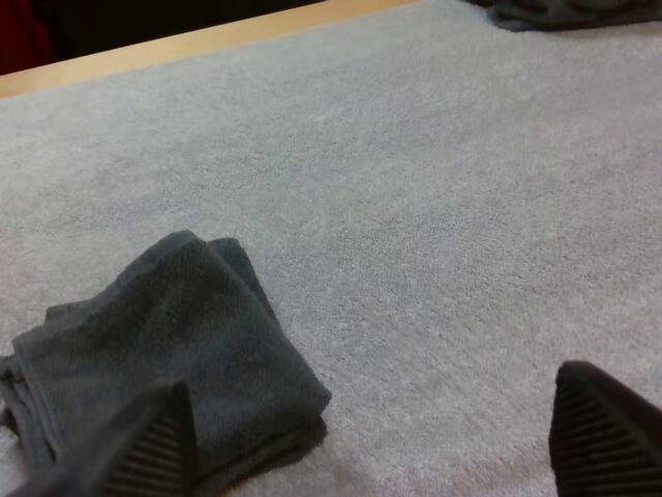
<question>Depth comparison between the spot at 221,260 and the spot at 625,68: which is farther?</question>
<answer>spot at 625,68</answer>
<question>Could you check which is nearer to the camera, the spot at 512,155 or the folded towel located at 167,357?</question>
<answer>folded towel located at 167,357</answer>
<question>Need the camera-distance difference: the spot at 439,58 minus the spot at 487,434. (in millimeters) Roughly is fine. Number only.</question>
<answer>273</answer>
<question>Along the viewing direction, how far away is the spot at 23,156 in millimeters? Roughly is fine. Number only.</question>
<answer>570</answer>
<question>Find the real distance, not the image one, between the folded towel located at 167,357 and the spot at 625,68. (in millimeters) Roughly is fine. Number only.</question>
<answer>474</answer>
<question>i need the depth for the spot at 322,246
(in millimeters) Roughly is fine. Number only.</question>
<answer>456</answer>
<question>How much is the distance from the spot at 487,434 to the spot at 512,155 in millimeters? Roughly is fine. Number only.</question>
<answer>247</answer>
